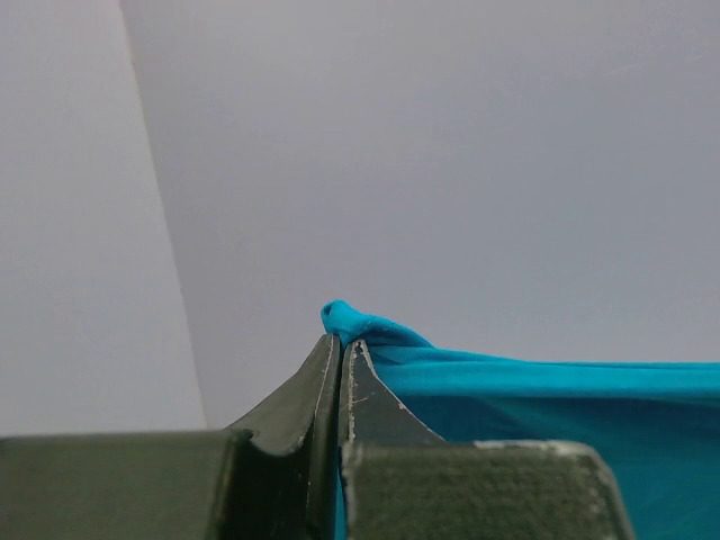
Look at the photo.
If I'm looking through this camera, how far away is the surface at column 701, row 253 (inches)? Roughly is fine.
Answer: approx. 24 in
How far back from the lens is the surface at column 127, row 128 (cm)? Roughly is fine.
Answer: approx. 52 cm
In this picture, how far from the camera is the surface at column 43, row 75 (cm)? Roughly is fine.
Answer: approx. 39 cm
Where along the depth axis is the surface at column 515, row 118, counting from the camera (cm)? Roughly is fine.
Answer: approx. 55 cm
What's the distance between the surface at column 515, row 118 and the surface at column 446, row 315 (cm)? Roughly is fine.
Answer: approx. 29 cm
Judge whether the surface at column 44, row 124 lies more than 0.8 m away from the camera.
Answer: no
